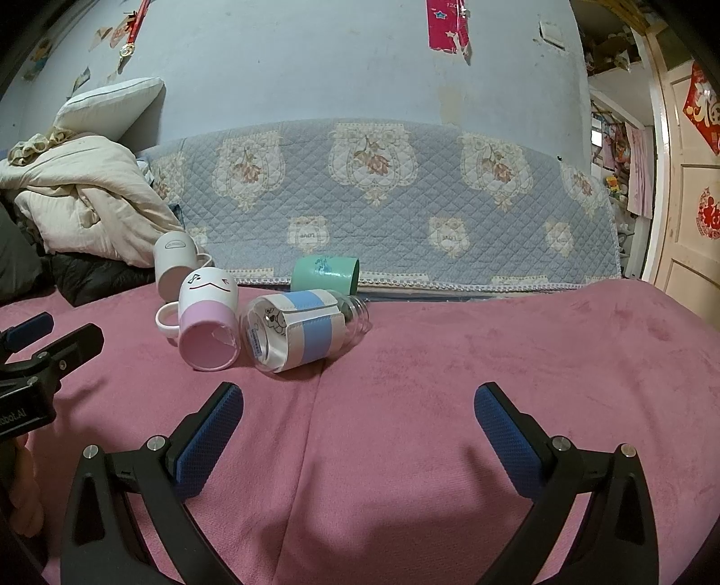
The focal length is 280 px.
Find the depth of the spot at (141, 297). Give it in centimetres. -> Approximately 36.5 cm.
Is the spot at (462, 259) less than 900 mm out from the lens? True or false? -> true
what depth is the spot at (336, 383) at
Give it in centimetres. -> Close to 26.1 cm.
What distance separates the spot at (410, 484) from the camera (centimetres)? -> 14.5 cm from the camera.
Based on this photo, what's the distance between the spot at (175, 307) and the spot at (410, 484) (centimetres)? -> Roughly 31.6 cm in a straight line.
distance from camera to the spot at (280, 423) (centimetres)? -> Around 21.2 cm.
